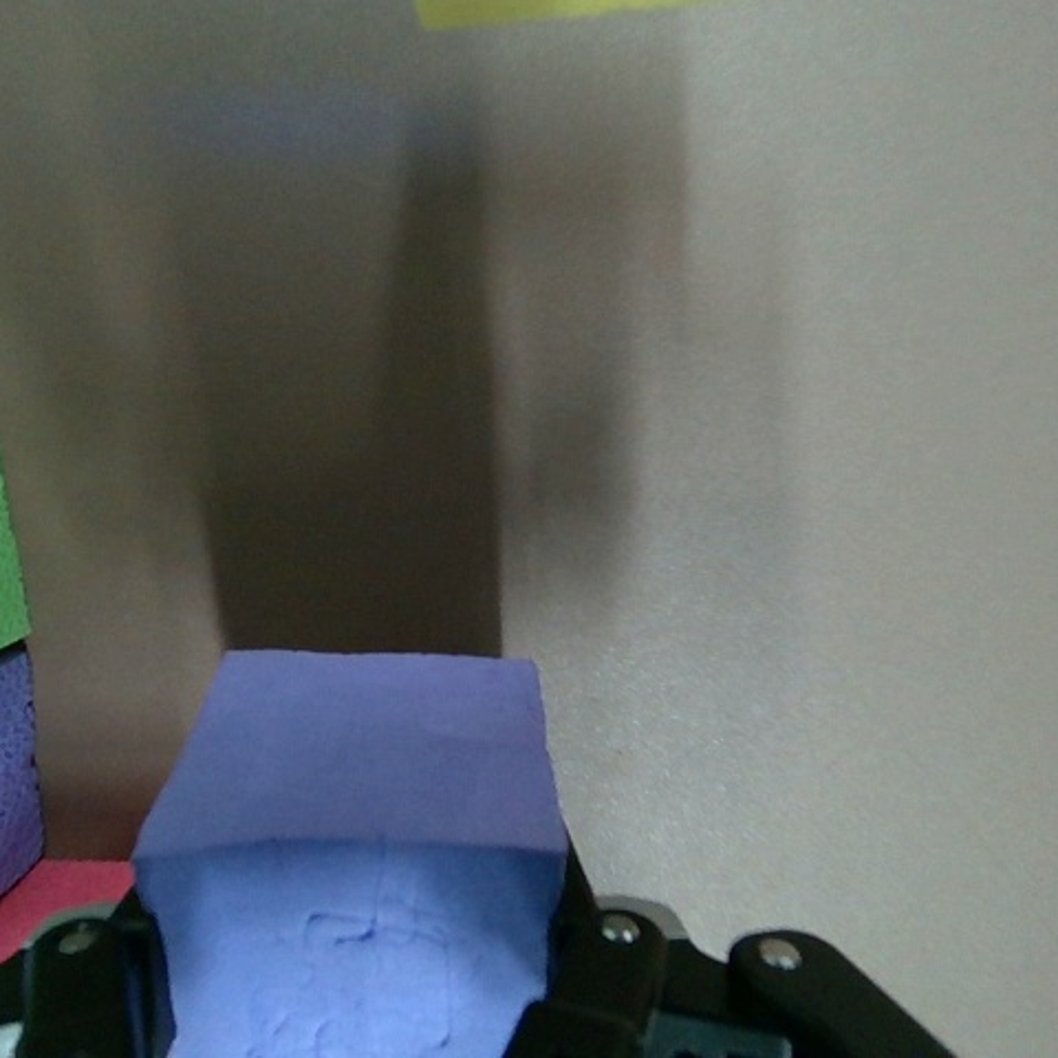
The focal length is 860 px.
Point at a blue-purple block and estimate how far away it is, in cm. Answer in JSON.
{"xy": [351, 849], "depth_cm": 11.5}
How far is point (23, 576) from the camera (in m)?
0.22
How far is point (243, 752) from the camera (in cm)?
13.5
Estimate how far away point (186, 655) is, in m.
0.22
